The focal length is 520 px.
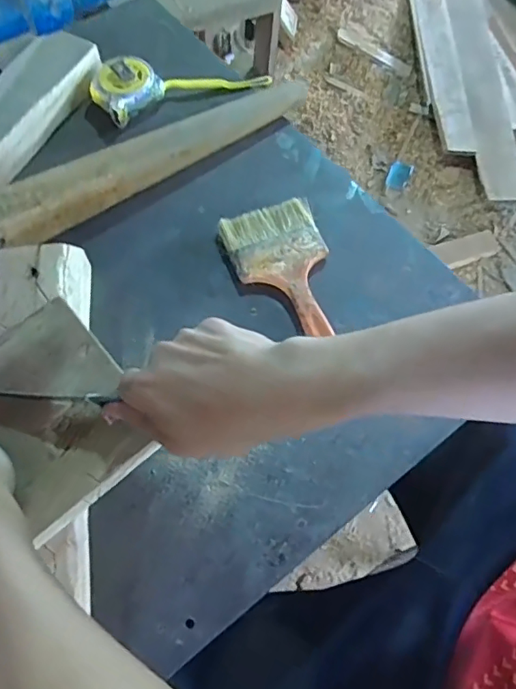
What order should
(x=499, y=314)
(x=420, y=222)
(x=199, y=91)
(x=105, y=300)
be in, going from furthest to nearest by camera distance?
(x=420, y=222) > (x=199, y=91) > (x=105, y=300) > (x=499, y=314)

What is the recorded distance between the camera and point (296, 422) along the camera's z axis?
0.296m

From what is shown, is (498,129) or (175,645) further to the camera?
(498,129)

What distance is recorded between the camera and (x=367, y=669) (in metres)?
0.425

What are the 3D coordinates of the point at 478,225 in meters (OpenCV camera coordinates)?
(0.638, -0.344, 1.538)

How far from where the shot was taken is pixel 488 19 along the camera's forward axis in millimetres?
1929

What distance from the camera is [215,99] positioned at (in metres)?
0.599

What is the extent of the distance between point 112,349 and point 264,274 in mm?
155

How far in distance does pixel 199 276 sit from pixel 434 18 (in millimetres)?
1830

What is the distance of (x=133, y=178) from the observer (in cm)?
51.5

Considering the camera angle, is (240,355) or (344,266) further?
(344,266)

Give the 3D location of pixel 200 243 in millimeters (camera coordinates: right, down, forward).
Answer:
(-57, -100, 522)

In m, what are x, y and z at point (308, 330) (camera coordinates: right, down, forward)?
(0.045, -0.012, 0.471)

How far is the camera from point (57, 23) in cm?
30.7

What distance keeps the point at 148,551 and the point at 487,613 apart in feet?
0.880

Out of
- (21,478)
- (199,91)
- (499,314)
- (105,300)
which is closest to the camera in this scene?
(499,314)

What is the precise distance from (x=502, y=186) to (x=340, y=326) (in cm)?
134.3

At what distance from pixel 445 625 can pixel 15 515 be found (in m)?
0.343

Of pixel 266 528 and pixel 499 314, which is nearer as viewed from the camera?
pixel 499 314

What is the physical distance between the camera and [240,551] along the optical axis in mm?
392

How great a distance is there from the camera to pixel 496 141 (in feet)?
5.403

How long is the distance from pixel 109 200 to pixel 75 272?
9.8 cm

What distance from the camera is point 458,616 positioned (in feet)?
1.378
